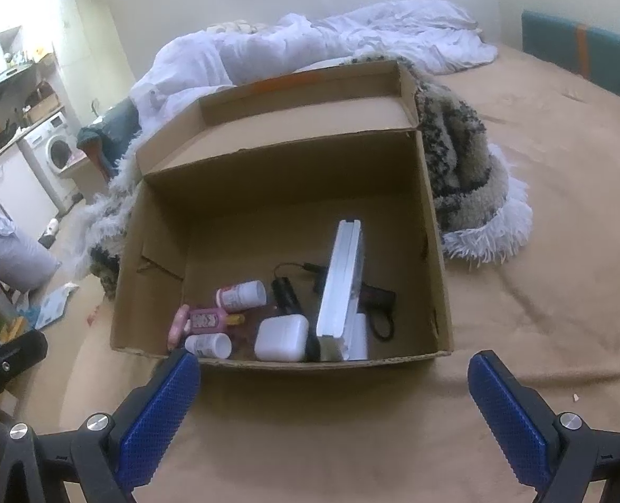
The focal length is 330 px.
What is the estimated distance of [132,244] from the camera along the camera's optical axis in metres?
0.292

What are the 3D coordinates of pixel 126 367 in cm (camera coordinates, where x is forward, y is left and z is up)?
(32.9, 22.4, -13.7)

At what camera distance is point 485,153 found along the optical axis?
13.78 inches

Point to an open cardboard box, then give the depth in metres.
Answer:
[281,181], 0.326 metres

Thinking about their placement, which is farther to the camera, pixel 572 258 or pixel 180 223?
pixel 180 223

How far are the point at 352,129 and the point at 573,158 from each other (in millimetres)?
444

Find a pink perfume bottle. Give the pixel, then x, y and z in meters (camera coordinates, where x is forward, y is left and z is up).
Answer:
[204,319], at (0.313, 0.107, -0.068)

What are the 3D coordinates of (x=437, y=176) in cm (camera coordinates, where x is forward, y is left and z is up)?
(35.5, -14.8, 8.9)

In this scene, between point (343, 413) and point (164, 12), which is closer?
point (343, 413)

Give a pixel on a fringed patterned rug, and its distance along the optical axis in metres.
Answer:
[466, 170], 0.362 metres

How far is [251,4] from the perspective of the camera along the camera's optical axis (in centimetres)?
129.5

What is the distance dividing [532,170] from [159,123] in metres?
0.688

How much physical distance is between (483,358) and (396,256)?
22.7 cm

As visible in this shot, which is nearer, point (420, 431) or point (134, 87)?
point (420, 431)

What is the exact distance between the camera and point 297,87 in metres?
0.401

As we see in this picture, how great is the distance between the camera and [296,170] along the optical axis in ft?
1.007

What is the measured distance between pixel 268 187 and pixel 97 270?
0.306 meters

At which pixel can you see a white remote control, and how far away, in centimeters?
(345,281), 25.2 centimeters

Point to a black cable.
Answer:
[381,302]

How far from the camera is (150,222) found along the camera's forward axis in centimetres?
32.1

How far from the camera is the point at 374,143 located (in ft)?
0.871

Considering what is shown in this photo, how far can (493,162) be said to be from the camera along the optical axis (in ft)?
1.189

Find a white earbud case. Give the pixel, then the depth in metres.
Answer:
(282, 337), 0.271 metres
